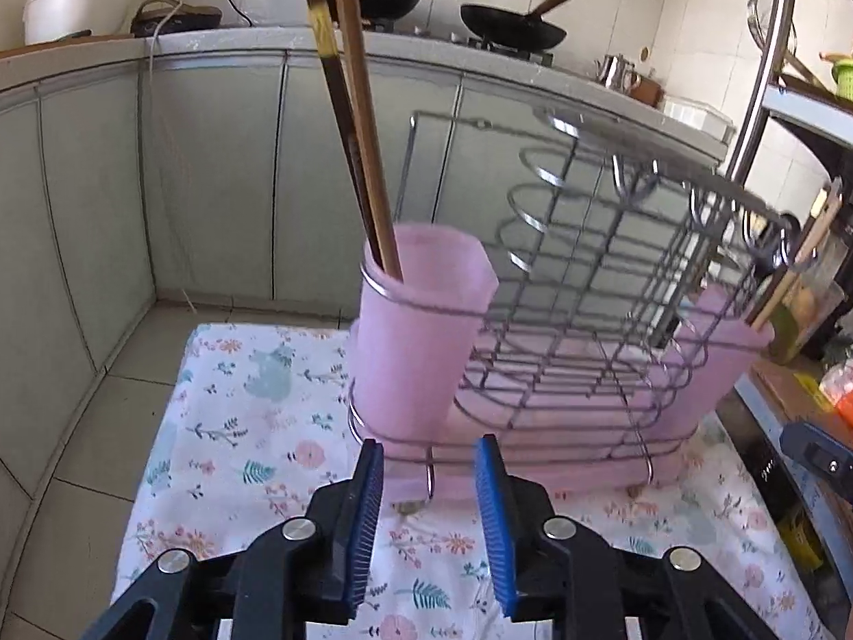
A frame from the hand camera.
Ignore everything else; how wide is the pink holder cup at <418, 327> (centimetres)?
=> I'd say 5.6 cm.
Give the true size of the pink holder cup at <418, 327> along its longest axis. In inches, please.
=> It measures roughly 4.7 in.
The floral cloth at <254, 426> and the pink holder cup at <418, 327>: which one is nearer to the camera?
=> The pink holder cup is closest.
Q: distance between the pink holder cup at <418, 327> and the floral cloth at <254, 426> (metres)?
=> ~0.176 m
